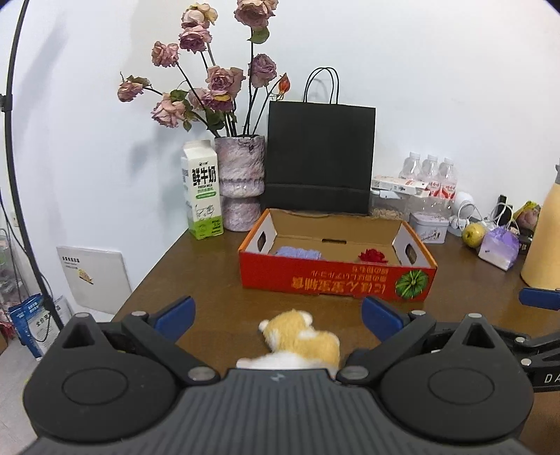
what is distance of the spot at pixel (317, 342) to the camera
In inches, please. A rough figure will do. Depth: 10 in.
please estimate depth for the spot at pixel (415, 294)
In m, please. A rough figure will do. 0.39 m, roughly.
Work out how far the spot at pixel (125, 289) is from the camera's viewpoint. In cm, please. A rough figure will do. Maybe 91 cm.
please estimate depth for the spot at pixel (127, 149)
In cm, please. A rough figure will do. Its depth is about 71 cm.
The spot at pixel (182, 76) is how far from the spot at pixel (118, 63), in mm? About 262 mm apart.
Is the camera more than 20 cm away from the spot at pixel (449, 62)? Yep
